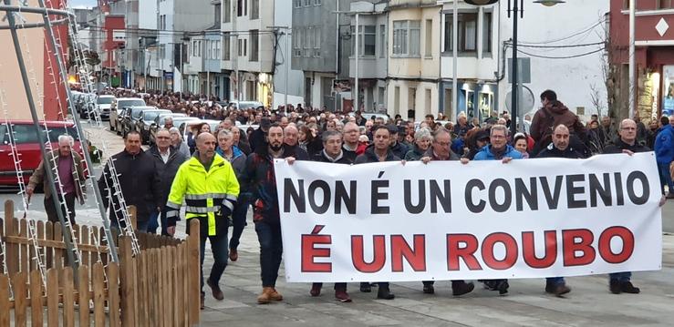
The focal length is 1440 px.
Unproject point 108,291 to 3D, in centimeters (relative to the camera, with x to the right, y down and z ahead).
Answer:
(-158, 89, 991)

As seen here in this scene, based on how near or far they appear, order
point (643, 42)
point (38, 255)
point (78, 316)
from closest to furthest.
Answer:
point (78, 316) → point (38, 255) → point (643, 42)

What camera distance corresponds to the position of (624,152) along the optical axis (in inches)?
573

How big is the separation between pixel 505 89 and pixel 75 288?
147 ft

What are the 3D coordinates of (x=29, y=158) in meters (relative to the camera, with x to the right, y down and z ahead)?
(-6.63, -0.10, 30.97)

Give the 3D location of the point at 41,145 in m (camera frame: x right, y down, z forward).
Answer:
(-2.39, -0.15, 11.60)

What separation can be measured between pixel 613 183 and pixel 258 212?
3583 millimetres

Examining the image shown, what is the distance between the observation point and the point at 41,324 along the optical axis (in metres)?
9.14

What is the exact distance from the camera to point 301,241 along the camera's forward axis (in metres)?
13.7

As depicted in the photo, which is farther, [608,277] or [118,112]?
[118,112]

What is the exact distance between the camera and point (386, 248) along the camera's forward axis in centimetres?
1389

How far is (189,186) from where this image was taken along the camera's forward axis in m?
13.3

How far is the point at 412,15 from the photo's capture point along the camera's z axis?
64.2 meters

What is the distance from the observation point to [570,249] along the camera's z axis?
1425 centimetres

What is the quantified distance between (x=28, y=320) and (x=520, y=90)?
747 inches

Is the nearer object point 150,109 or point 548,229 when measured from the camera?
point 548,229

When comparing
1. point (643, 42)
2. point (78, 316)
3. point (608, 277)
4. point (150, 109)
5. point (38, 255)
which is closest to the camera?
point (78, 316)

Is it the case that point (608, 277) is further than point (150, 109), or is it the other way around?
point (150, 109)

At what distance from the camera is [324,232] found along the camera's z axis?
1380cm

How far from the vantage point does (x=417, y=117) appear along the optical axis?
64.2 meters

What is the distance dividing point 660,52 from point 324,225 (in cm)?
3149

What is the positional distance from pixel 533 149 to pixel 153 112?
41.3 metres

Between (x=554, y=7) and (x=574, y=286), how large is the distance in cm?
3859
